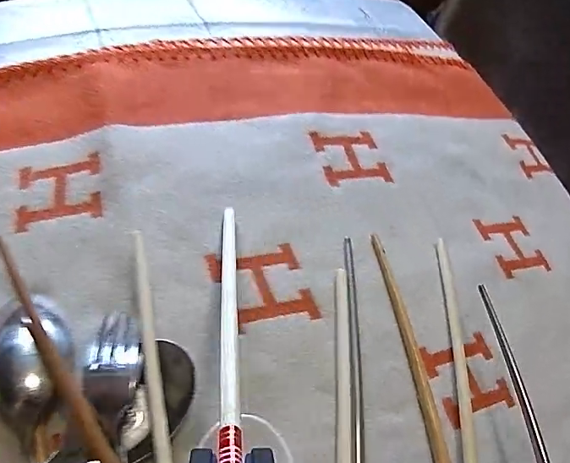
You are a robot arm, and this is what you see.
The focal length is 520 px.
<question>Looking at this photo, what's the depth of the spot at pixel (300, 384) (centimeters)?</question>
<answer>22.0 cm</answer>
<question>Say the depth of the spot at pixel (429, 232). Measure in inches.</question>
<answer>11.7 in</answer>
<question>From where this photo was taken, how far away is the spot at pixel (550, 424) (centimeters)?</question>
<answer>23.9 cm</answer>
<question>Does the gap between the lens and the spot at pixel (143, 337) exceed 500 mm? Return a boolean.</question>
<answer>false</answer>
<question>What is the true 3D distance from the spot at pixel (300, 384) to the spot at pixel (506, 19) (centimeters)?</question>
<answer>82.4 cm</answer>
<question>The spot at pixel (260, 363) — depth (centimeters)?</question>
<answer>22.0 cm</answer>
